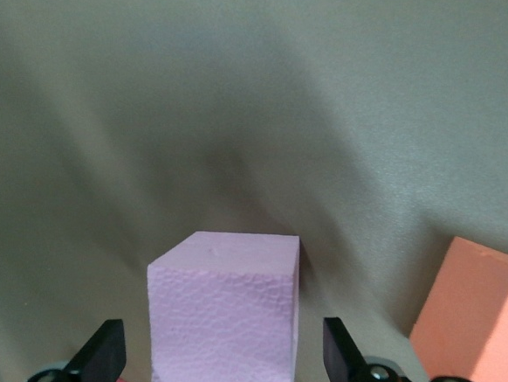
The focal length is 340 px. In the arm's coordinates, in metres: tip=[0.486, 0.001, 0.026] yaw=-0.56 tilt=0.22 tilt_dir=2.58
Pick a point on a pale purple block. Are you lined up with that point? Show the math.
Pale purple block: pixel (228, 287)
Spot straight below the gripper: (225, 322)
Error right in the image ≈ 0.013 m
Error up in the image ≈ 0.033 m
Image right, in the arm's axes = (cos(yaw), sin(yaw)) = (cos(-0.56), sin(-0.56)) = (0.847, -0.531)
Image up, in the arm's axes = (-sin(yaw), cos(yaw)) = (0.531, 0.847)
Move = error right * image right + error up * image up = 0.013 * (0.847, -0.531) + 0.033 * (0.531, 0.847) = (0.029, 0.021) m
New position = tip + move = (0.486, 0.001) + (0.029, 0.021) = (0.515, 0.022) m
Length of the move = sqrt(0.029^2 + 0.021^2) = 0.036 m
Lined up (within 0.02 m)? 0.036 >= 0.02, so no
